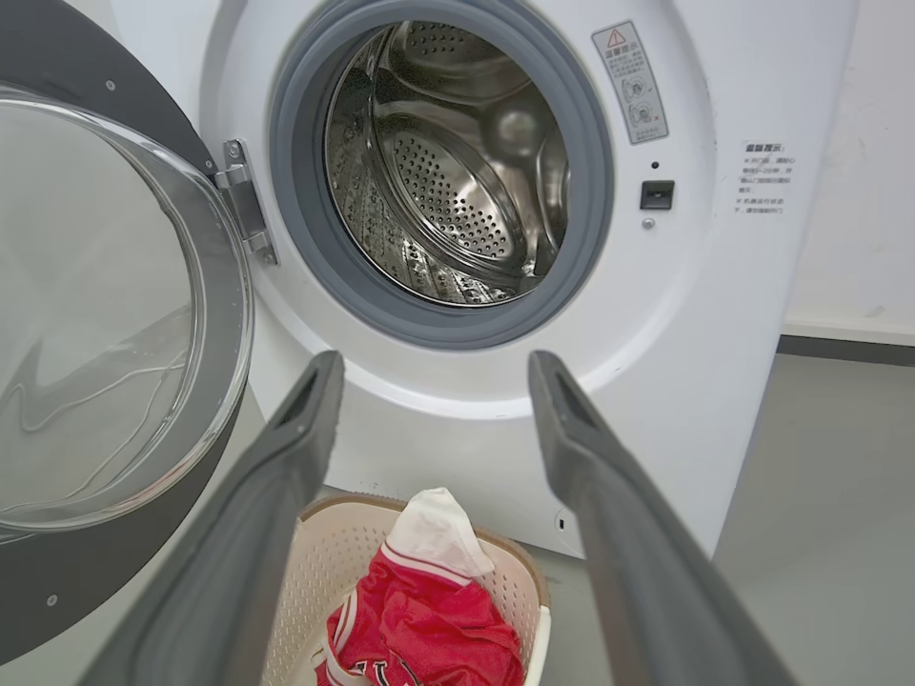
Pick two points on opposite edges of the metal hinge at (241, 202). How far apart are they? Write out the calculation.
Physical size ≈ 12.1 cm
Endpoints: (224, 145), (257, 255)
Apparent size = √((257 − 224)² + (255 − 145)²) = 115 px
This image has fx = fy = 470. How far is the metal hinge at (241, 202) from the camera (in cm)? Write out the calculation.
Depth = focal length × physical size / apparent size = 470 × 12.1 / 115 = 49.5 cm
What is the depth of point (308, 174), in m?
0.52
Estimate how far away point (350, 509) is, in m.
0.57
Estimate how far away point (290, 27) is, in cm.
41.2
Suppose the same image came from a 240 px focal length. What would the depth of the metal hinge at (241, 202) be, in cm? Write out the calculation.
Depth = focal length × physical size / apparent size = 240 × 12.1 / 115 = 25.3 cm
